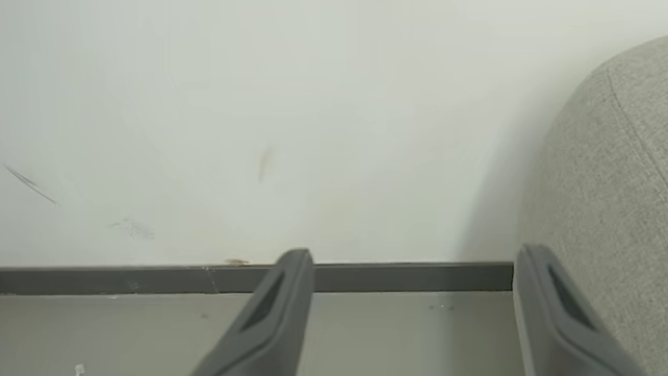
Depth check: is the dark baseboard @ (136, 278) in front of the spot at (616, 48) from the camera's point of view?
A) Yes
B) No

B

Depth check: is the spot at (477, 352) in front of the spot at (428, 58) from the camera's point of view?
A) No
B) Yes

A

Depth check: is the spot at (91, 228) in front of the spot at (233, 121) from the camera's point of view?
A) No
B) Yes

A

